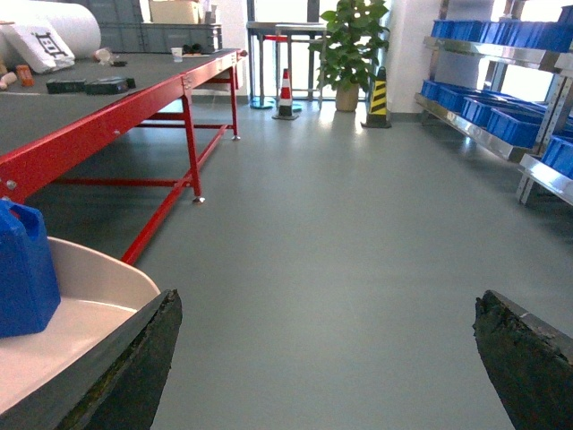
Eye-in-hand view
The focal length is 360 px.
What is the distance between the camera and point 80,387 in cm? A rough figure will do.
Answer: 6 centimeters
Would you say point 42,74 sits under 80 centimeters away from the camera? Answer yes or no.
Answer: no
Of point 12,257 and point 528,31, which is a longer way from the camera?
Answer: point 528,31
